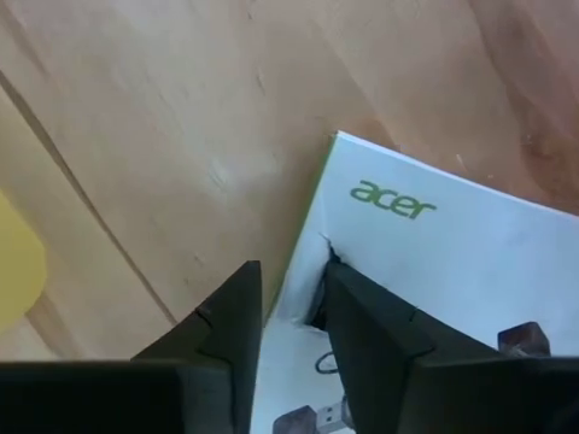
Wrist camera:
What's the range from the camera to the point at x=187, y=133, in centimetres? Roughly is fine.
11 centimetres
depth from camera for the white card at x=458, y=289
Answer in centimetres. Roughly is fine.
11 centimetres
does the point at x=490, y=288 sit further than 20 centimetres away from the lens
no
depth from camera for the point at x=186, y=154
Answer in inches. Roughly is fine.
5 inches
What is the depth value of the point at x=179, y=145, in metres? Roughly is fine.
0.11 metres
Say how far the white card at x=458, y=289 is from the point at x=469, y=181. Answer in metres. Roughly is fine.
0.03 metres
